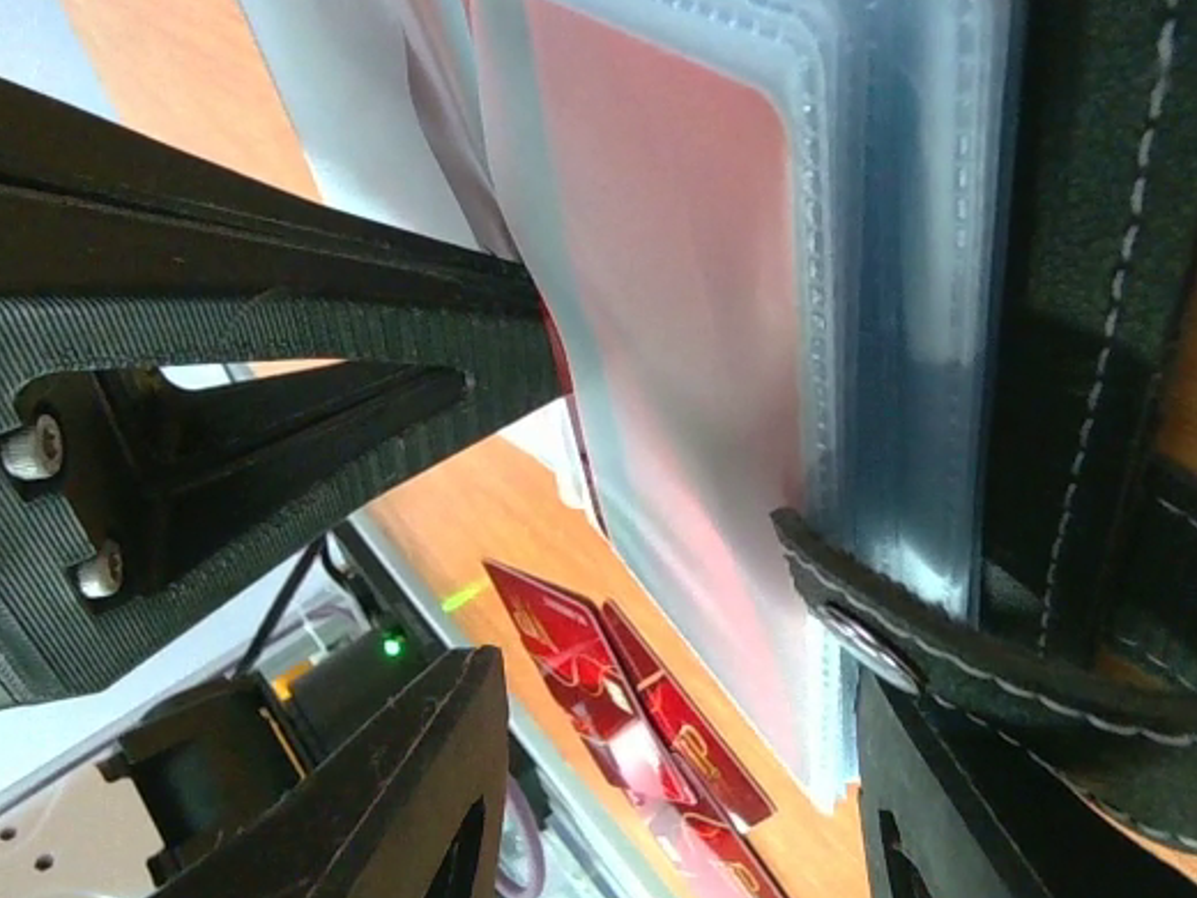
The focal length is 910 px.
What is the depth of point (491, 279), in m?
0.119
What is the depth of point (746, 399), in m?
0.079
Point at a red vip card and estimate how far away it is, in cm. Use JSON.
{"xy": [689, 735], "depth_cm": 19.2}
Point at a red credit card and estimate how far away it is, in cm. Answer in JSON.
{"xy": [567, 643], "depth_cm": 23.5}
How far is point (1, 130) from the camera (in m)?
0.101
